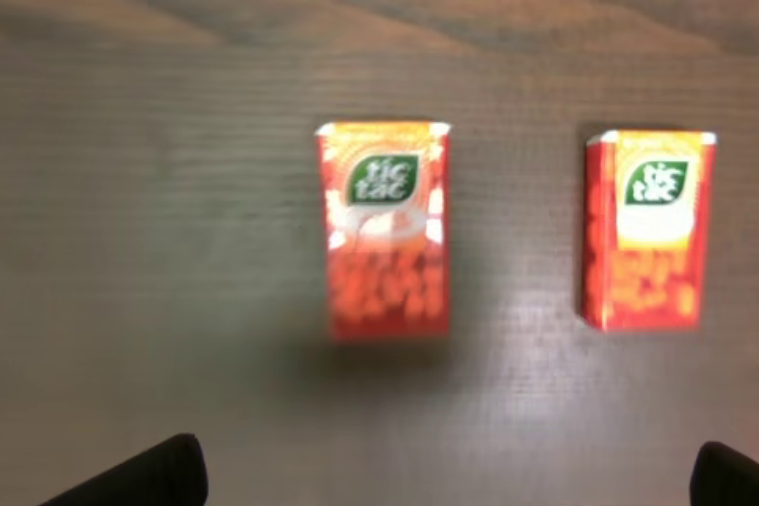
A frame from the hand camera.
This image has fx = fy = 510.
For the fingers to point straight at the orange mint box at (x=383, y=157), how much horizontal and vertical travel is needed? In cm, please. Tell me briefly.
2.2 centimetres left and 4.0 centimetres up in the gripper's frame.
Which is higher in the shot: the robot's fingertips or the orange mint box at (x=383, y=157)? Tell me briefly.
In the shot, the orange mint box at (x=383, y=157) appears higher than the robot's fingertips.
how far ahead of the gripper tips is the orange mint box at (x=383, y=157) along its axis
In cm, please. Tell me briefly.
About 8.2 centimetres along the axis.
